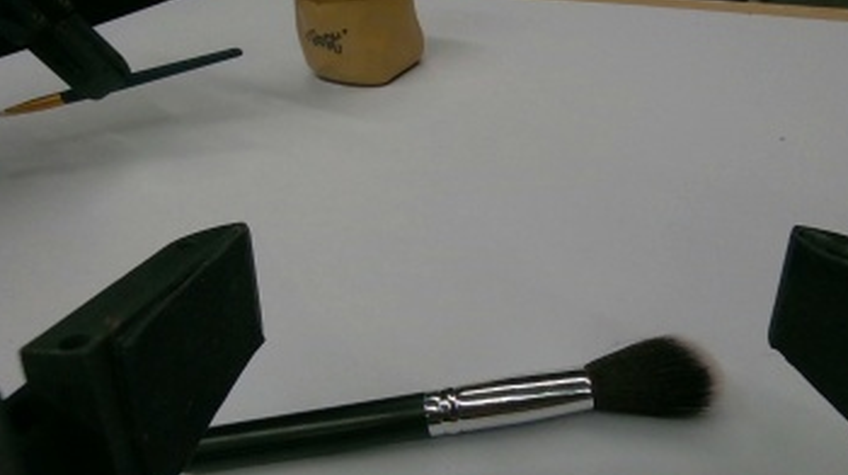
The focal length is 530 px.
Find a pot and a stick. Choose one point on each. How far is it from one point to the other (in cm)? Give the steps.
Pot: at (354, 8), depth: about 31.7 cm
Stick: at (136, 76), depth: about 32.2 cm
Offset in the image plane: about 14.2 cm
Depth offset = 32.2 - 31.7 = 0.5 cm
Total distance = sqrt(offset in the image plane^2 + depth offset^2) = sqrt(14.2^2 + 0.5^2) = 14.2 cm
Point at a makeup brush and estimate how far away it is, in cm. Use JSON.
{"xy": [463, 403], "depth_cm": 14.4}
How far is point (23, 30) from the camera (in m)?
0.273
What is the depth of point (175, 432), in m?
0.065
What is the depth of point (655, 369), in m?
0.142
